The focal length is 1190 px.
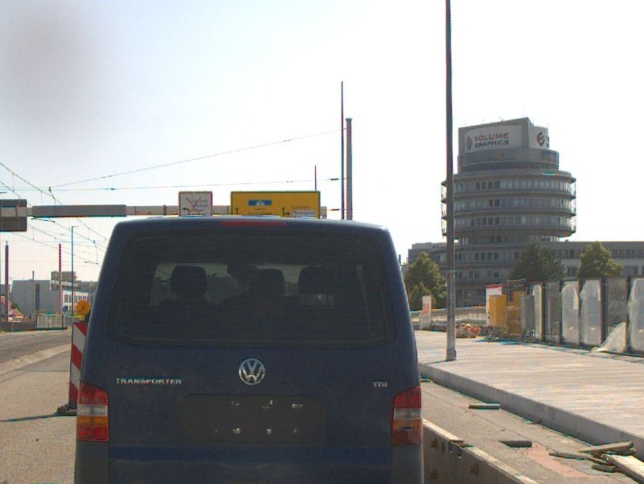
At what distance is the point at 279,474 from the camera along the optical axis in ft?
18.7

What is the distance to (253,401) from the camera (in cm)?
571

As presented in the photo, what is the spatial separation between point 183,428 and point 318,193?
7156 cm

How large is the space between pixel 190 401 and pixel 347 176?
166 feet

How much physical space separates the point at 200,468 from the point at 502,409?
13403 mm

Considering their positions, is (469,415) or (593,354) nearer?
(469,415)

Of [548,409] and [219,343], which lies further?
[548,409]

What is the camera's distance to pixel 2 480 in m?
9.29

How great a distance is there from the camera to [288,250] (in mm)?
5866

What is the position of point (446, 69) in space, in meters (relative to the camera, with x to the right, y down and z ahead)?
(2.97, -3.90, 28.72)

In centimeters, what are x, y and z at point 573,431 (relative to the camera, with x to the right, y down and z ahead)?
(323, 232, 1539)

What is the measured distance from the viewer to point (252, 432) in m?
5.74

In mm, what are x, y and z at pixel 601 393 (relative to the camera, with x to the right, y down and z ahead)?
(4136, 2145, 17740)

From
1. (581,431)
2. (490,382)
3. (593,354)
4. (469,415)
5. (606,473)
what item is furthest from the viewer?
(593,354)

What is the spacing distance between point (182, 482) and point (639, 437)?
8.44 metres

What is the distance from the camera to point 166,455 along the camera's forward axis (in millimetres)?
5661

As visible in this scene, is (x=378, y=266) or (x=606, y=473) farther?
(x=606, y=473)

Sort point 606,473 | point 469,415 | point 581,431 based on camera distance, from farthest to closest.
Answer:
point 469,415
point 581,431
point 606,473

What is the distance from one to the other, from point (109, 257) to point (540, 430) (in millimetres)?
10801

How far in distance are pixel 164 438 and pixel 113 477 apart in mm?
315

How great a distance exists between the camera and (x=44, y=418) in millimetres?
15313

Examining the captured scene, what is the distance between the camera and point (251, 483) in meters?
5.66

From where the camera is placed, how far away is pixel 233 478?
5.66m
